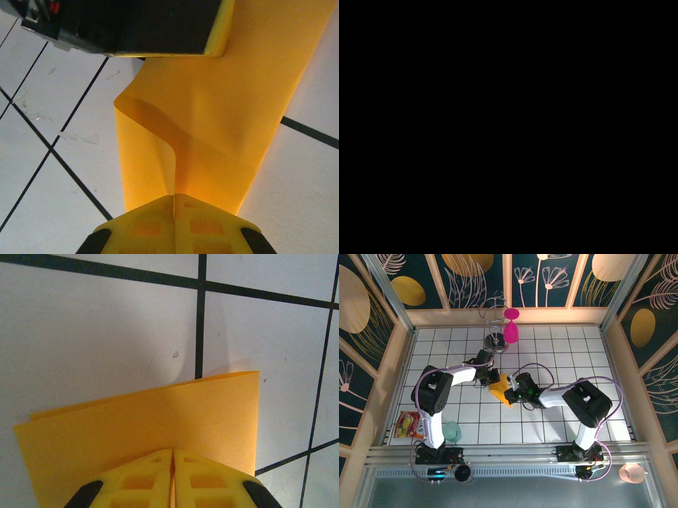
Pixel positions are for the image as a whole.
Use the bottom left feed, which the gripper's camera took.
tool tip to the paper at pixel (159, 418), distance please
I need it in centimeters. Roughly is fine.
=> 2
